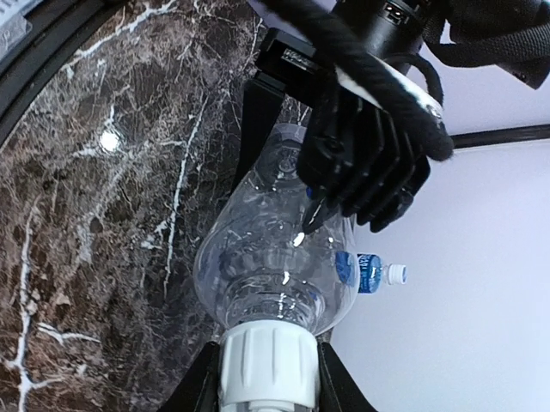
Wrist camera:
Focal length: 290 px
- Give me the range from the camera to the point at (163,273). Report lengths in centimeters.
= 33.2
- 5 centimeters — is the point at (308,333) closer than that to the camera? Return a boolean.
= false
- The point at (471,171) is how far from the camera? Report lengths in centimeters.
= 64.9
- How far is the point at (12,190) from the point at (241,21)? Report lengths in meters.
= 0.462
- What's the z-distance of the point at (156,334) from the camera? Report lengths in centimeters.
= 31.5
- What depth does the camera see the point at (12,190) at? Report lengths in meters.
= 0.203
